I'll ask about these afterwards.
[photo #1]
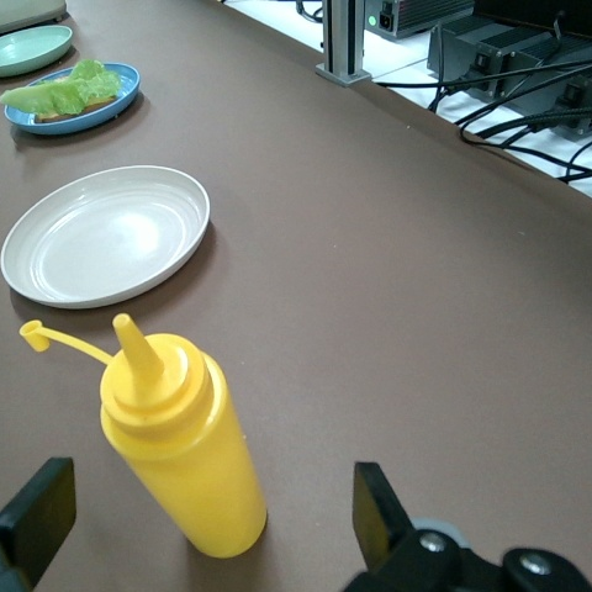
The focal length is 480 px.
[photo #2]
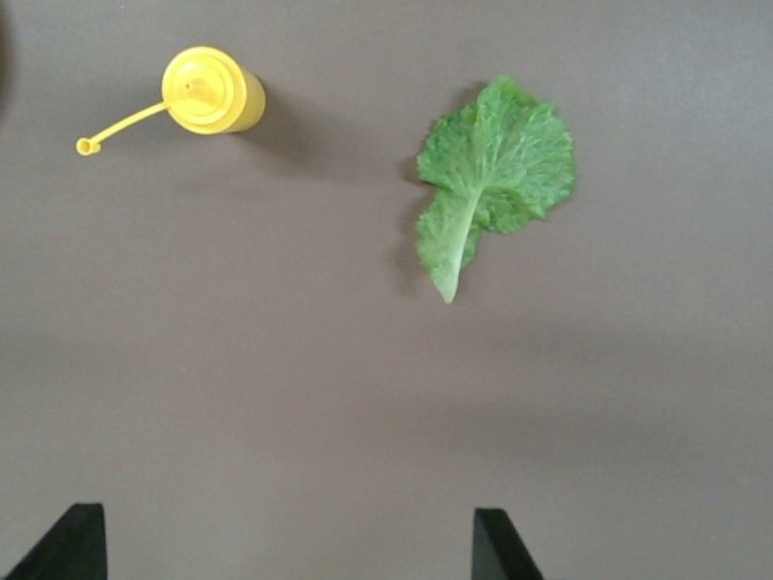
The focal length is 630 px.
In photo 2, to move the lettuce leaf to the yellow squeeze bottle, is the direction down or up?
Up
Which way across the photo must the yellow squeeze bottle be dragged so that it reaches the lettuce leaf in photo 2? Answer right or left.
Right
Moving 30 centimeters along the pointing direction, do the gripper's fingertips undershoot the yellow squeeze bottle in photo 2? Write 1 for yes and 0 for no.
0
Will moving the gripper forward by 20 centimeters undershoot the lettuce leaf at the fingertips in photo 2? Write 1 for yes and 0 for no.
1
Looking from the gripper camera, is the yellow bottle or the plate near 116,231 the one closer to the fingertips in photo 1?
The yellow bottle
